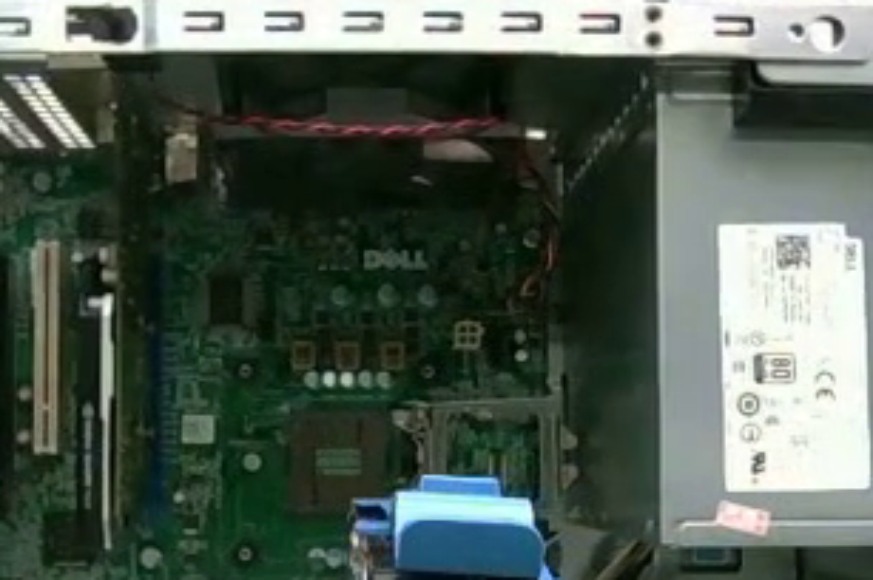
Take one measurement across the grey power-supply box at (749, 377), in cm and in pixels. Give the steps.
True size ≈ 12.0 cm
Endpoints: (749, 129), (749, 541)
Apparent size = 541 − 129 = 412 px
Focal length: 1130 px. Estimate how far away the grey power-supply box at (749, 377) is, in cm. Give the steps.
Distance = focal length × true size / apparent size = 1130 × 12.0 / 412 = 32.9 cm
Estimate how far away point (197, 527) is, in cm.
45.9
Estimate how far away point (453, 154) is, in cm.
35.7
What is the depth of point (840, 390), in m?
0.324
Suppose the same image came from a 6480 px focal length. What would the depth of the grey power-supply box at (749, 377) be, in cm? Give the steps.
Distance = focal length × true size / apparent size = 6480 × 12.0 / 412 = 188.7 cm
